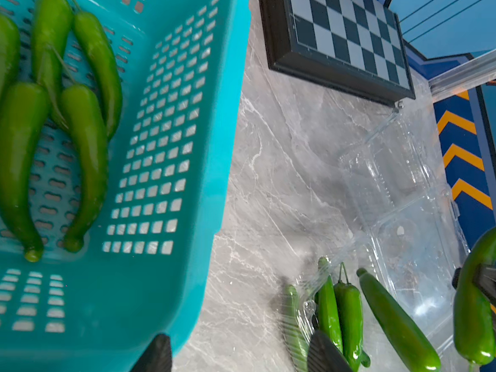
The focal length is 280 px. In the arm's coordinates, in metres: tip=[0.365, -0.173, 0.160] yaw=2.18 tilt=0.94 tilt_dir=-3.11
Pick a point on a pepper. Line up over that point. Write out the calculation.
Pepper: at (26, 105)
Where the gripper would land: (189, 329)
Offset right in the image ≈ -0.075 m
Offset up in the image ≈ 0.112 m
Image right, in the arm's axes = (cos(yaw), sin(yaw)) = (cos(2.18), sin(2.18)) = (-0.572, 0.820)
Image up, in the arm's axes = (-sin(yaw), cos(yaw)) = (-0.820, -0.572)
Move = offset right × image right + offset up × image up = -0.075 × (-0.572, 0.820) + 0.112 × (-0.820, -0.572) = (-0.049, -0.126) m
Goal = tip + move = (0.365, -0.173) + (-0.049, -0.126) = (0.316, -0.299) m
Length of the move = √((-0.049)² + (-0.126)²) = 0.135 m
Lined up to begin with (within 0.02 m)? 0.135 ≥ 0.02, so no
